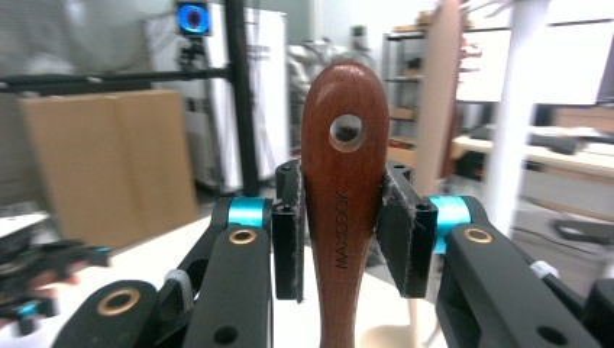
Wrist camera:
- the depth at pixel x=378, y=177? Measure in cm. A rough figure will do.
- 9 centimetres.
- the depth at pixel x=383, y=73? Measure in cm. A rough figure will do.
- 331 centimetres.
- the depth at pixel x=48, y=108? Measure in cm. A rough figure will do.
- 150 centimetres.
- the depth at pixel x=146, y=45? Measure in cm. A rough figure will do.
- 267 centimetres.
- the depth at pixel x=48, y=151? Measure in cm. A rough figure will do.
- 153 centimetres.
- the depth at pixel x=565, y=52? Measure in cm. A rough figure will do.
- 136 centimetres.
